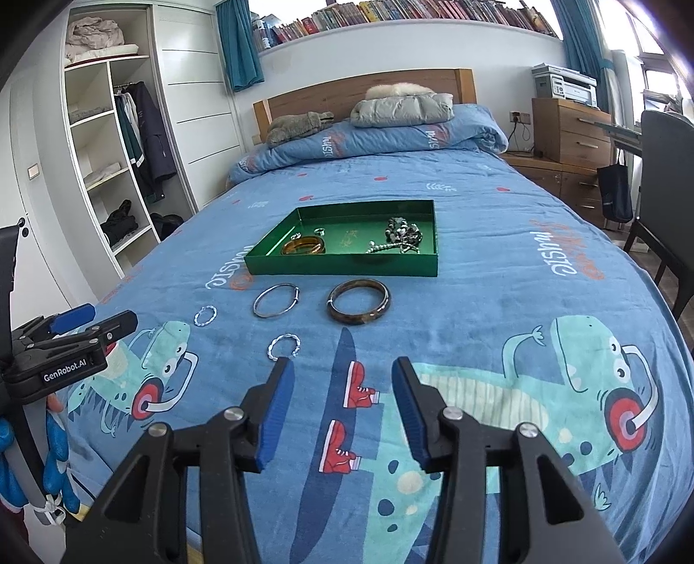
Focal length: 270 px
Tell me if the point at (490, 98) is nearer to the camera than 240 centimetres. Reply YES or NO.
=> YES
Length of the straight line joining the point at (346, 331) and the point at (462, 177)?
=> 70.5 centimetres
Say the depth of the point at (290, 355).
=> 28.1 centimetres
